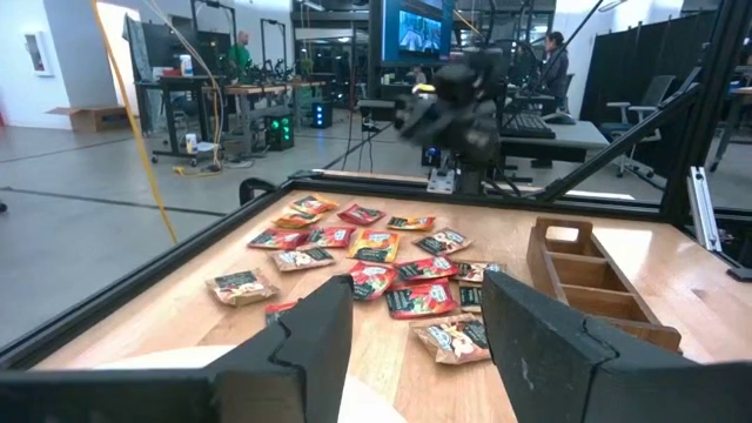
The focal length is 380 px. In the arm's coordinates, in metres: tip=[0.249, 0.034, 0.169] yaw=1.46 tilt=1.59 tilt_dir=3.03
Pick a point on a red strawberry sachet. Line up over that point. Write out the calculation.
Red strawberry sachet: pixel (435, 268)
Going straight down, the gripper lands: below the picture
Offset right in the picture ≈ 0.063 m
Offset up in the picture ≈ 0.334 m
Picture right, in the arm's axes = (cos(yaw), sin(yaw)) = (cos(1.46), sin(1.46)) = (0.111, 0.994)
Picture up, in the arm's axes = (-sin(yaw), cos(yaw)) = (-0.994, 0.111)
Move = offset right × picture right + offset up × picture up = 0.063 × (0.111, 0.994) + 0.334 × (-0.994, 0.111) = (-0.325, 0.100) m
Goal = tip + move = (0.249, 0.034) + (-0.325, 0.100) = (-0.076, 0.134) m
Length of the move = √((-0.325)² + 0.100²) = 0.340 m
Lined up before moving (within 0.02 m)? 0.340 ≥ 0.02, so no
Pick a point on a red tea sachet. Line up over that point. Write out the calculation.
Red tea sachet: pixel (421, 300)
Going straight down, the gripper lands: below the picture
Offset right in the picture ≈ 0.040 m
Offset up in the picture ≈ 0.269 m
Picture right, in the arm's axes = (cos(yaw), sin(yaw)) = (cos(1.46), sin(1.46)) = (0.111, 0.994)
Picture up, in the arm's axes = (-sin(yaw), cos(yaw)) = (-0.994, 0.111)
Move = offset right × picture right + offset up × picture up = 0.040 × (0.111, 0.994) + 0.269 × (-0.994, 0.111) = (-0.263, 0.070) m
Goal = tip + move = (0.249, 0.034) + (-0.263, 0.070) = (-0.014, 0.104) m
Length of the move = √((-0.263)² + 0.070²) = 0.272 m
Lined up before moving (within 0.02 m)? 0.272 ≥ 0.02, so no
